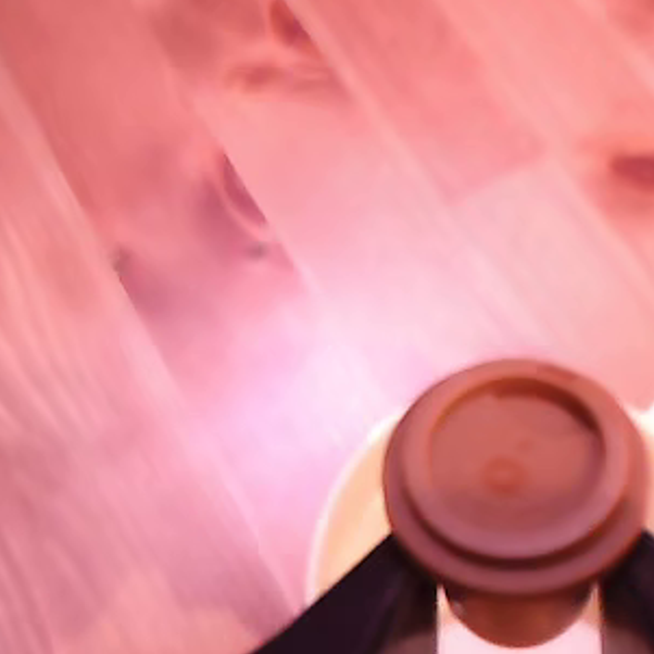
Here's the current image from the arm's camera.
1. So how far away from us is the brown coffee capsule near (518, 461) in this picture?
The estimated depth of the brown coffee capsule near (518, 461) from the camera is 100 millimetres.
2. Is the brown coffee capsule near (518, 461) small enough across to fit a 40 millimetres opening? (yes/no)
Yes.
